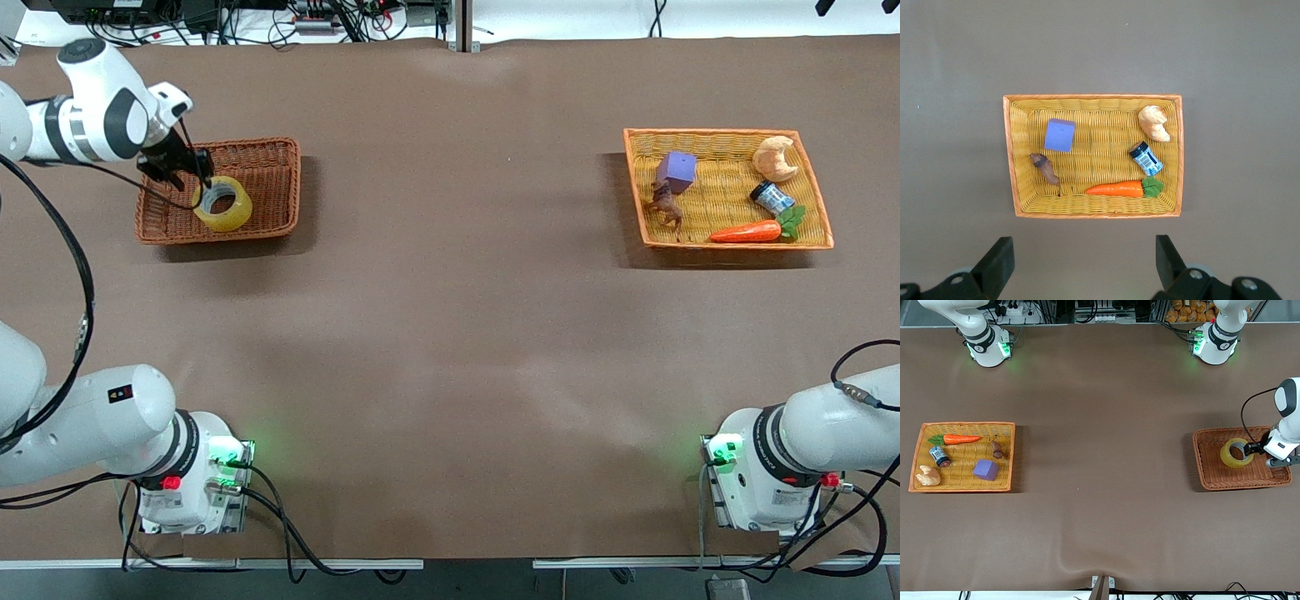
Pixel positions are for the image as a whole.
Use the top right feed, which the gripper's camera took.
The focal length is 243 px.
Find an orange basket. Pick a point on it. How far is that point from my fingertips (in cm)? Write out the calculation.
Where the fingertips would meet: pixel (1085, 239), depth ≈ 16.4 cm
Orange basket: pixel (1013, 156), depth ≈ 54.2 cm
Ahead = object depth − fingertip depth = 54.2 − 16.4 = 37.8 cm
Right of the fingertips ≈ -18.7 cm
Down from the fingertips ≈ -4.7 cm
Distance = √(ahead² + right² + down²) = √(37.8² + (-18.7)² + (-4.7)²) = 42.4 cm
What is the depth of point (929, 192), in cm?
62.4
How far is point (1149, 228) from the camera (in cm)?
64.0
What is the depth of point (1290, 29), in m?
0.567
